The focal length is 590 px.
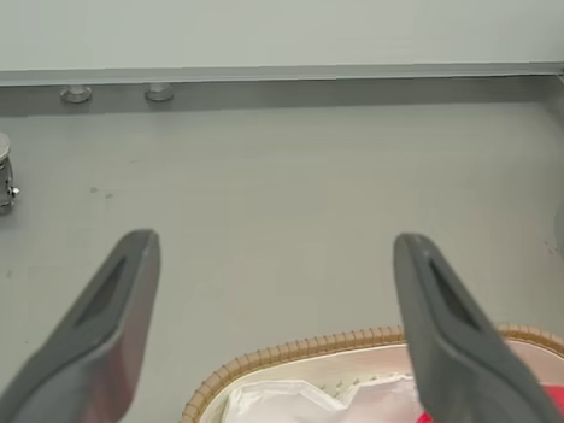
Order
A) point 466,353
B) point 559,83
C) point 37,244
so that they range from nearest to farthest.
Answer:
point 466,353 < point 37,244 < point 559,83

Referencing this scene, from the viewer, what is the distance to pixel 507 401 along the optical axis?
2.82 inches

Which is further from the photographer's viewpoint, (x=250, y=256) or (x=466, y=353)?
(x=250, y=256)

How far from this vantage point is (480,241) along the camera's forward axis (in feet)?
2.19

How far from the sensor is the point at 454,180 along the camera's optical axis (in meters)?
0.73

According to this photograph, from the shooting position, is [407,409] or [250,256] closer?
[407,409]

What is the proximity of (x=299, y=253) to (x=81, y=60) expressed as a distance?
330mm

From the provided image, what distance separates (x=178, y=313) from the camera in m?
0.56

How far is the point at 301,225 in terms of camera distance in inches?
25.76

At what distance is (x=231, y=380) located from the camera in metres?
0.37

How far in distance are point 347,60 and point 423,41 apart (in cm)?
9.6

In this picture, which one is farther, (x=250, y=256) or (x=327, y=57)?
(x=327, y=57)

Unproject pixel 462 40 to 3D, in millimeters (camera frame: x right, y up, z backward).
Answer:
(224, 213, -740)

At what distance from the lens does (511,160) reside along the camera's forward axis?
767 millimetres

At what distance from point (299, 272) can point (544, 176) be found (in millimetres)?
360

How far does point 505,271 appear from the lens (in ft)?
2.11

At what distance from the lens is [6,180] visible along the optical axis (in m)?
0.59

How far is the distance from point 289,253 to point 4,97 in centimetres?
43.3

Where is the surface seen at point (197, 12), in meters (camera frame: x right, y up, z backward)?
(-0.093, 0.219, -0.645)

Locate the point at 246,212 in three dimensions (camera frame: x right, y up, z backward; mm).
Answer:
(-39, -1, -660)

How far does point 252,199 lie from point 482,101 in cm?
39.1

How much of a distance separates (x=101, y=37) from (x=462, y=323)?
64.0 cm

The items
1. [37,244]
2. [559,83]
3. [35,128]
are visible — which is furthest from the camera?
[559,83]
